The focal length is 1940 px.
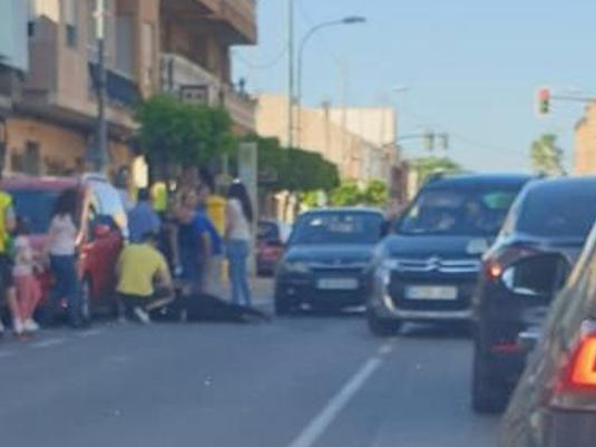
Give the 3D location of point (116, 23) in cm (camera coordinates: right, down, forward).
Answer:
(-440, -484, 4716)

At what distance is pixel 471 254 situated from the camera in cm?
2034

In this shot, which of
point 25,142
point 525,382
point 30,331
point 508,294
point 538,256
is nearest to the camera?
point 525,382

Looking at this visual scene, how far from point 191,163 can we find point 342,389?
3201cm

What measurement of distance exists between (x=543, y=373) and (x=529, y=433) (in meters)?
0.15

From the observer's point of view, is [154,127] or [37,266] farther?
[154,127]

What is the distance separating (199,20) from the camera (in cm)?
5931

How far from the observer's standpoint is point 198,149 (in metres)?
46.1

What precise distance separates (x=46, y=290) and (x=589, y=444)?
18617 millimetres

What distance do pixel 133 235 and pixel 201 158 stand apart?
2012 cm

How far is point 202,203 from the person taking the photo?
28.5 metres

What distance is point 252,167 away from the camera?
1740 inches

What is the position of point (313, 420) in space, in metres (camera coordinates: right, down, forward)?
(0.10, 1.31, 12.88)

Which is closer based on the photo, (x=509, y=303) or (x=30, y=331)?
(x=509, y=303)

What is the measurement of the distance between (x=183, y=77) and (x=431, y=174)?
3259cm

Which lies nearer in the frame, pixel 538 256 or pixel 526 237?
pixel 538 256

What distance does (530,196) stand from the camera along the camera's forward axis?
531 inches

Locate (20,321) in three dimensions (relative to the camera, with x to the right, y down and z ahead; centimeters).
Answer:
(-296, 104, 2069)

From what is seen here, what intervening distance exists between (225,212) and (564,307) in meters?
23.0

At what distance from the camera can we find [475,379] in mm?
12861

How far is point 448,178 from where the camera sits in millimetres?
21531

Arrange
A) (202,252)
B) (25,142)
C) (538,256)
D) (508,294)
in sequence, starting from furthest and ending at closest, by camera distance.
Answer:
(25,142) → (202,252) → (508,294) → (538,256)

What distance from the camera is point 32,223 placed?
23745mm
